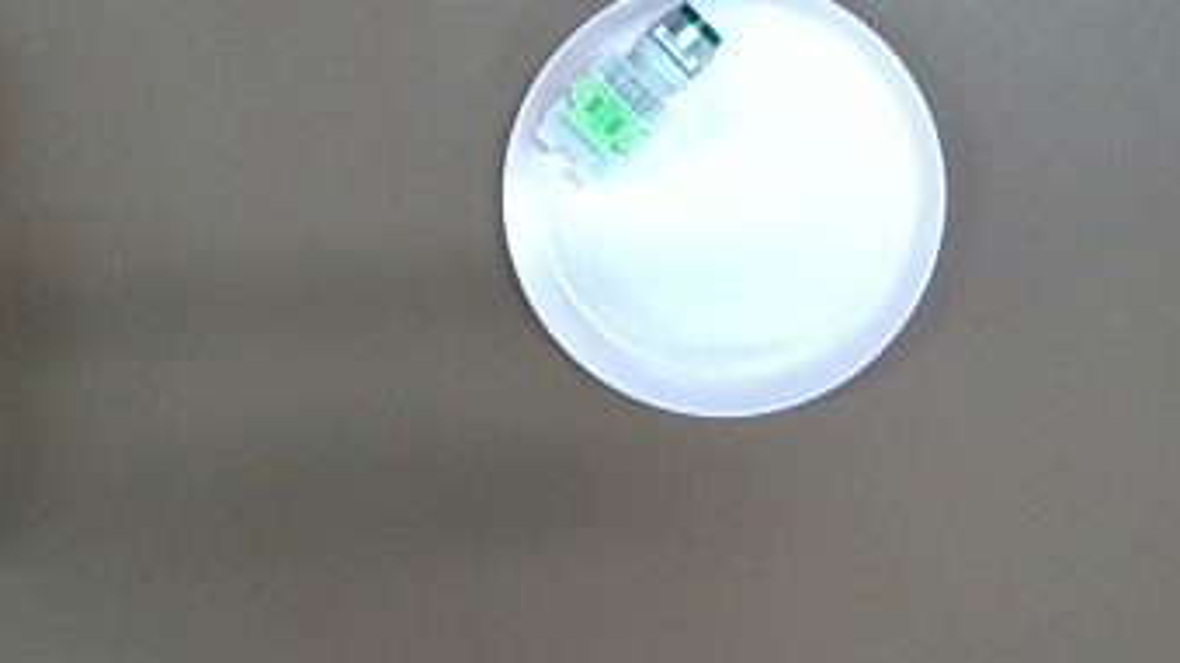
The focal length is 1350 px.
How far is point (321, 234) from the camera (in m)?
0.58
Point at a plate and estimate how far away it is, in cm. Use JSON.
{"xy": [751, 258], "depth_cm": 57.7}
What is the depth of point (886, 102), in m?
0.56
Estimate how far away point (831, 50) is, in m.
0.56
